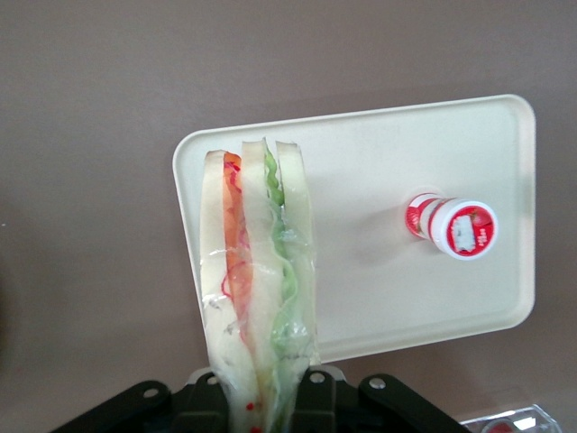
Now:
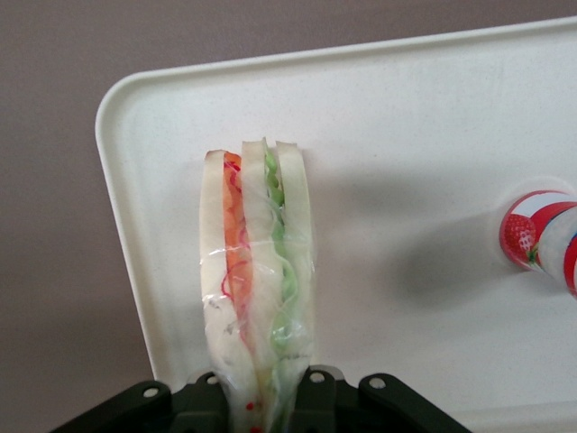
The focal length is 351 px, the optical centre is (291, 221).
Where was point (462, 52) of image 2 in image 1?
[377, 119]
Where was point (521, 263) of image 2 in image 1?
[416, 234]
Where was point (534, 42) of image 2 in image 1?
[413, 114]
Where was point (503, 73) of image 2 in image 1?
[399, 130]
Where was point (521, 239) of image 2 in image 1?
[413, 219]
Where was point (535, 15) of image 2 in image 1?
[413, 101]
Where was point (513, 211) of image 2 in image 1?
[410, 205]
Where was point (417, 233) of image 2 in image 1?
[358, 219]
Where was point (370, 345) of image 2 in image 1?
[334, 289]
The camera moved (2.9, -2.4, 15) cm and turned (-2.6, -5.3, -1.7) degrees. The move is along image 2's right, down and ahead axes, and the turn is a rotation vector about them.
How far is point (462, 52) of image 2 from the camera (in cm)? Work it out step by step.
Same point in image 1: (377, 119)
Lens distortion: small
With the camera's turn undone = (377, 119) rotated by (2.6, 5.3, 1.7) degrees = (417, 102)
Parallax in y = 102 - 52 = 50 px
Pixels from centre = 102 - 221 = -119 px
Depth = (focal length × move down - pixels from centre × move ahead) / parallax = (351 × (-2.4) - (-119) × 15) / 50 = (-842.4 - (-1785)) / 50 = 942.6 / 50 = 18.9 cm
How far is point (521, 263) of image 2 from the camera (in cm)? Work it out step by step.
Same point in image 1: (416, 234)
Lens distortion: small
With the camera's turn undone = (416, 234) rotated by (2.6, 5.3, 1.7) degrees = (454, 223)
Parallax in x = 454 - 521 = -67 px
Pixels from centre = 454 - 291 = 163 px
Depth = (focal length × move right - pixels from centre × move ahead) / parallax = (351 × 2.9 - 163 × 15) / (-67) = (1017.9 - 2445) / (-67) = -1427.1 / (-67) = 21.3 cm
